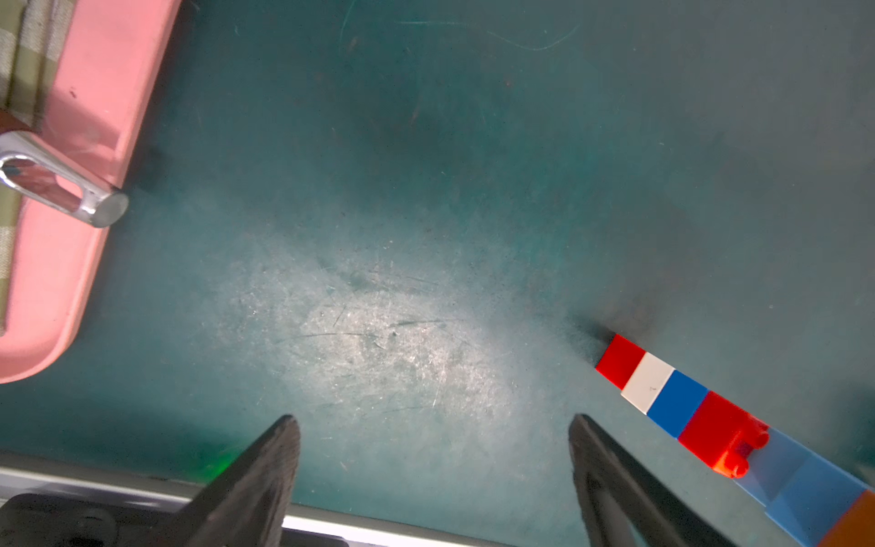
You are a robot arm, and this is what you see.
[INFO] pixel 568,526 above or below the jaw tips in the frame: below
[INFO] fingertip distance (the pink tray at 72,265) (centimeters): 18.1
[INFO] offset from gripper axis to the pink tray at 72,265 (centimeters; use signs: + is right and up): (-16.7, 2.5)
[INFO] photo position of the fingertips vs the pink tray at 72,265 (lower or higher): lower
